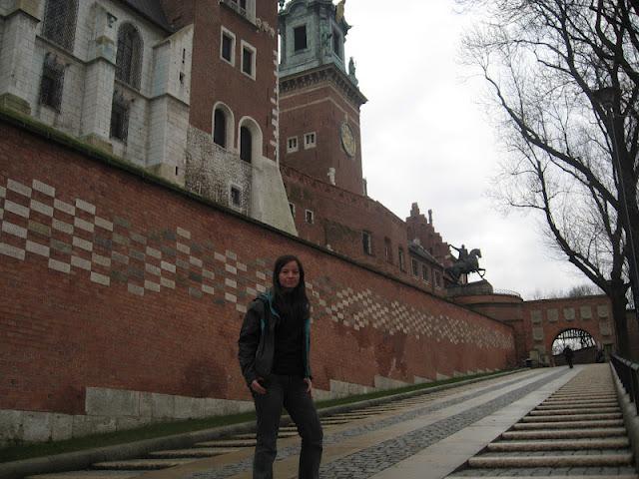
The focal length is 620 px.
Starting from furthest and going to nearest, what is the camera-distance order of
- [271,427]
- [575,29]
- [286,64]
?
[286,64], [575,29], [271,427]

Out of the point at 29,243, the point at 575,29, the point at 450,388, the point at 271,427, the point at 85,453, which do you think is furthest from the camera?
the point at 450,388

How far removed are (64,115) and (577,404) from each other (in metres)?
17.3

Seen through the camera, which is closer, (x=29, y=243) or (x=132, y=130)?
(x=29, y=243)

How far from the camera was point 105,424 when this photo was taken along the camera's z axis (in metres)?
9.80

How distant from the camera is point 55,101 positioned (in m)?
19.9

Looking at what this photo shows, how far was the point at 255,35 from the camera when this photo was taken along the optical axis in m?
28.4

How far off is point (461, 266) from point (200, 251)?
46293mm

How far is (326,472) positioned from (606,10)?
7.98 m

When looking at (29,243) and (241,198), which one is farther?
(241,198)

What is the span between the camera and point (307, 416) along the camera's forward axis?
431 cm

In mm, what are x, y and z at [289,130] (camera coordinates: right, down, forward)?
(-2391, -8583, 48594)

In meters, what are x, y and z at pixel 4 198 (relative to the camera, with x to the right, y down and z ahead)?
(-4.67, -0.61, 9.18)

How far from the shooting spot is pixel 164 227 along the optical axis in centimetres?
1203

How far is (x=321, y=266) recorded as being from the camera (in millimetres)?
17328

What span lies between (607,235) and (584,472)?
61.2 feet

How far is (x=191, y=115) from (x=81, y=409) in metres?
16.2

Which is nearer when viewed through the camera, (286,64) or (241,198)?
(241,198)

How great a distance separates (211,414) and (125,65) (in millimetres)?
15593

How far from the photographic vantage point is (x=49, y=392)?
909 cm

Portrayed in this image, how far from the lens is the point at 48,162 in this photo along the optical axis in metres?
9.98

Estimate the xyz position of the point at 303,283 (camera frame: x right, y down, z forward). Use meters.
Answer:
(-0.12, 0.33, 4.55)

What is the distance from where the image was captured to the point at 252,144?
89.4ft
